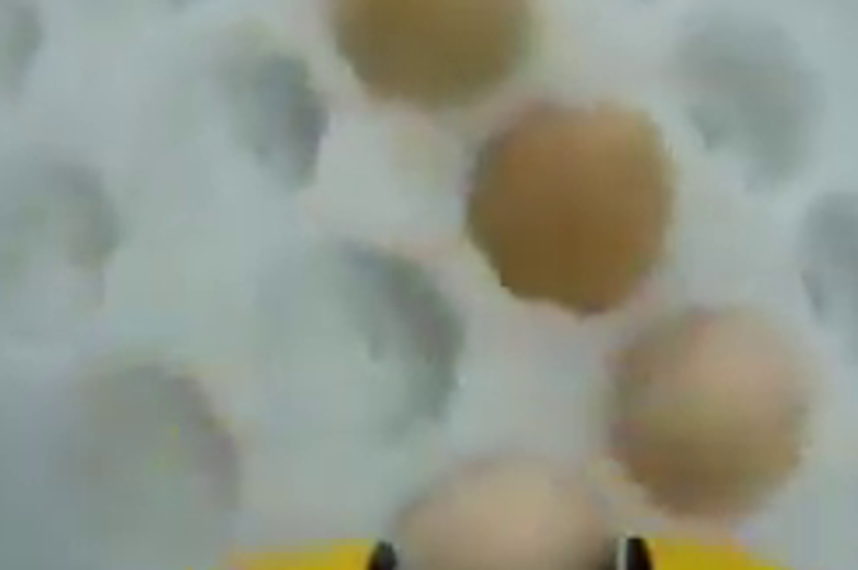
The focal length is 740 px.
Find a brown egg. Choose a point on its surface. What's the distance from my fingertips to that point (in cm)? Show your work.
Where the fingertips would meet: pixel (570, 497), depth ≈ 12.8 cm
Brown egg: pixel (576, 183), depth ≈ 13.3 cm
Forward = object depth - fingertip depth = 13.3 - 12.8 = 0.5 cm
Right of the fingertips ≈ 0.1 cm
Down from the fingertips ≈ -5.8 cm
Total distance = √(forward² + right² + down²) = √(0.5² + 0.1² + (-5.8)²) = 5.8 cm
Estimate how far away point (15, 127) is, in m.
0.14
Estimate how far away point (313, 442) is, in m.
0.13
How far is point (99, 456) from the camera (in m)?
0.13
